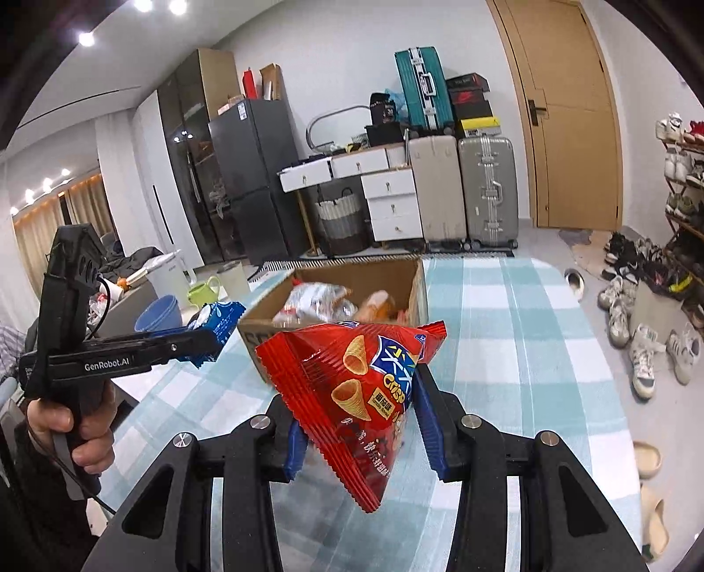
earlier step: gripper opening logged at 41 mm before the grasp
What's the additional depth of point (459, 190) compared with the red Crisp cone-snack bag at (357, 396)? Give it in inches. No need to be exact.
66
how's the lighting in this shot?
bright, indoor ceiling lights on
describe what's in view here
A gripper holds a red snack bag over a checked tablecloth near an open cardboard box, while a second hand-held gripper at left holds a blue packet, in a room with suitcases, a fridge and lots of shoes.
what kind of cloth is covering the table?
checked blue and white tablecloth
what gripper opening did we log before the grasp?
41 mm
